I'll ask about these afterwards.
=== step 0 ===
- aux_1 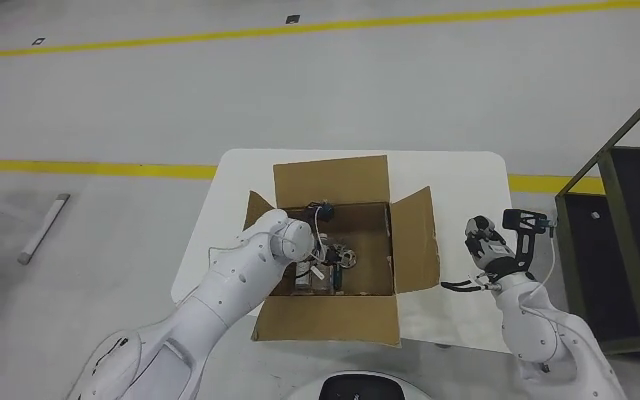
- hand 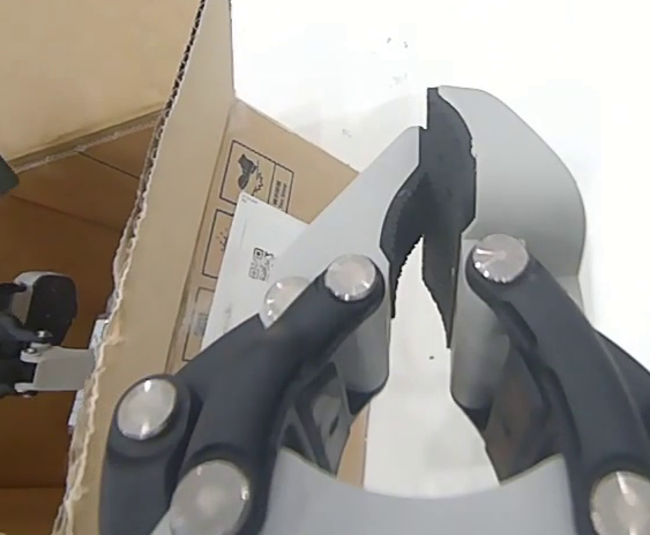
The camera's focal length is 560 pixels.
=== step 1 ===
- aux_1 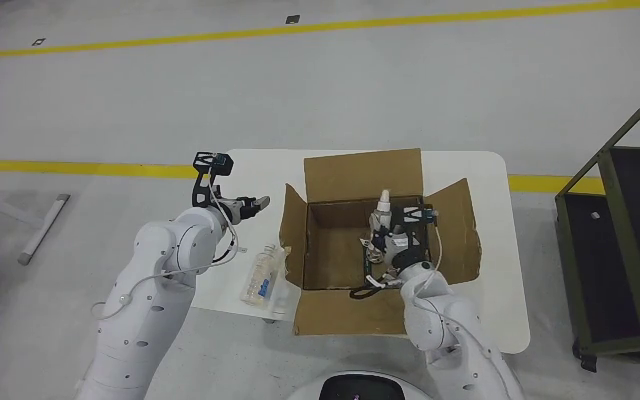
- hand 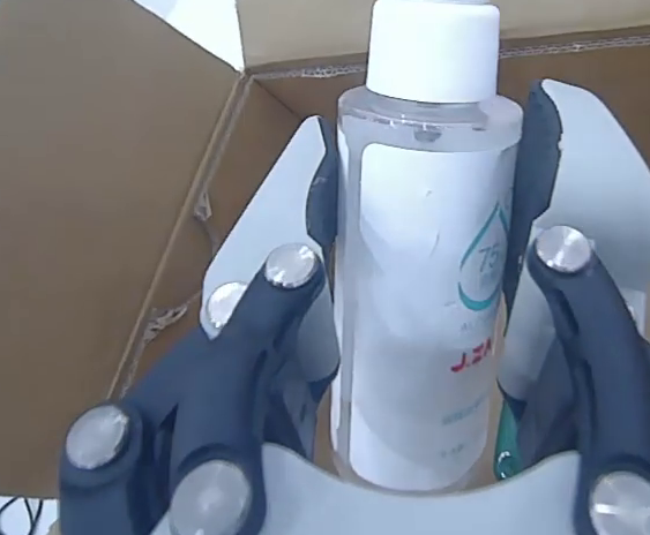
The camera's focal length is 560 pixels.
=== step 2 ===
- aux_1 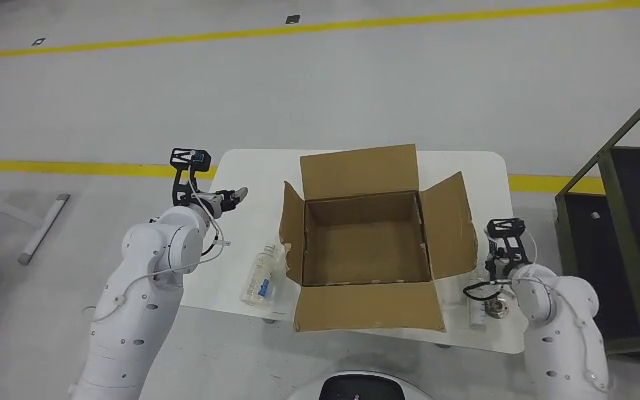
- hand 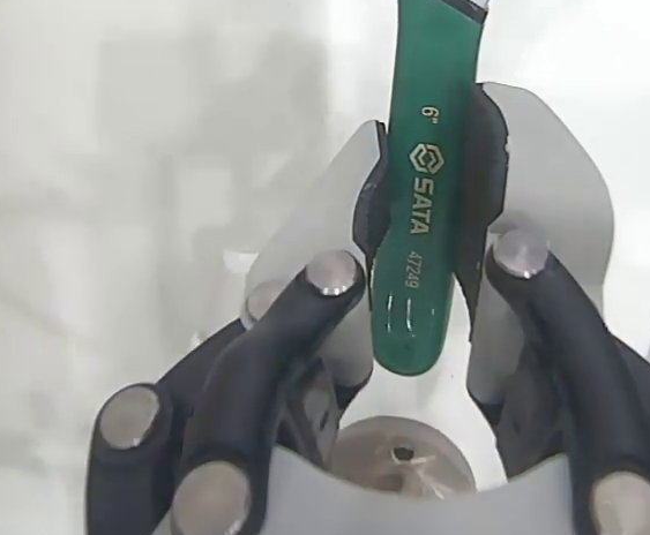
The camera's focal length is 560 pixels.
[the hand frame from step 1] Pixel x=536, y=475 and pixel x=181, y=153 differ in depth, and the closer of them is pixel x=536, y=475.
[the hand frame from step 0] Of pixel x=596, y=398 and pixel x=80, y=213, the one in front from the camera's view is pixel x=596, y=398.
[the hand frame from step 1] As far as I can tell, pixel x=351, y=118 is 4 inches from the camera.
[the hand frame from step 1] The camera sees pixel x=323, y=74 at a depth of 11 inches.
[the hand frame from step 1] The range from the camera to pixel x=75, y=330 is 11 inches.
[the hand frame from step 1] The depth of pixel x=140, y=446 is 3 inches.
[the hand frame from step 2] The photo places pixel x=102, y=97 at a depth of 7 inches.
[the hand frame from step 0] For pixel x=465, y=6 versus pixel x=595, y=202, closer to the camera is pixel x=595, y=202.
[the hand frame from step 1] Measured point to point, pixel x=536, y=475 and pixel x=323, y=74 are 10 inches apart.
